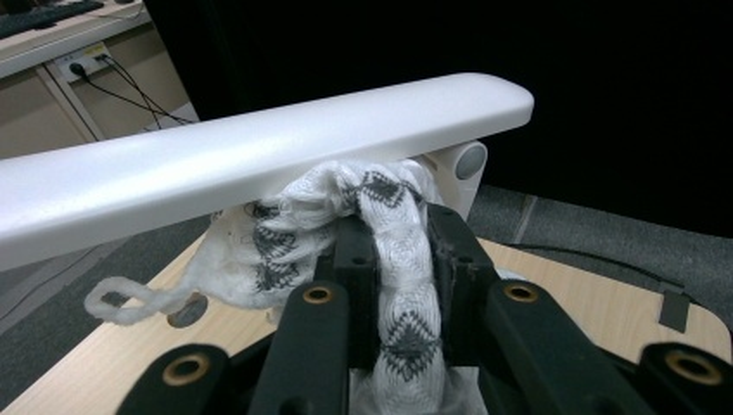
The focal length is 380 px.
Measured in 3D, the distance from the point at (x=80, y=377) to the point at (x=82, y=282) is 125.4 centimeters.
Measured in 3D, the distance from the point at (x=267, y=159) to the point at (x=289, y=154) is 0.6 centimeters.
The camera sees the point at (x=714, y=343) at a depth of 35.1 centimeters.
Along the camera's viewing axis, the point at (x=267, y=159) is 9.0 centimeters out.
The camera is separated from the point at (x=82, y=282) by 139.4 centimeters.
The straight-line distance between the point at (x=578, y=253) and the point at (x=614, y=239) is 14.1 centimeters.
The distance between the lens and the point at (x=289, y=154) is 9.2 centimeters.
